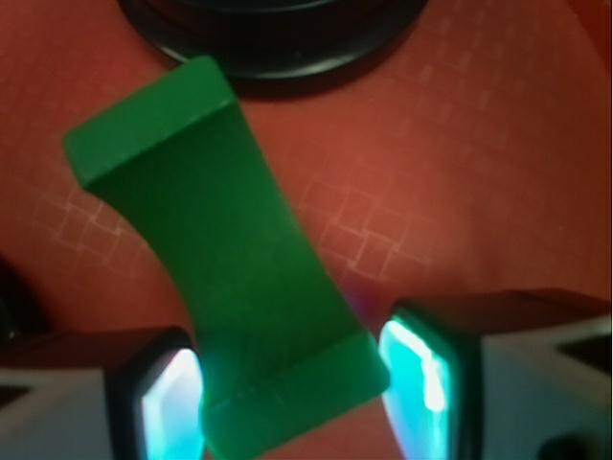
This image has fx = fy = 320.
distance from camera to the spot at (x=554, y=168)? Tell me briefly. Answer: 0.078 metres, roughly.
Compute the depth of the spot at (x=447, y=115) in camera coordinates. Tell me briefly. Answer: The camera is 0.079 metres from the spot at (x=447, y=115).
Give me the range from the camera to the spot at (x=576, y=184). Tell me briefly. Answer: The spot at (x=576, y=184) sits about 0.078 metres away.
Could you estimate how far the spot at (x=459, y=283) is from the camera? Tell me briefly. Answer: Roughly 0.076 metres from the viewpoint.
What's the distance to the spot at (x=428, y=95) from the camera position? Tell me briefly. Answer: Around 0.079 metres.
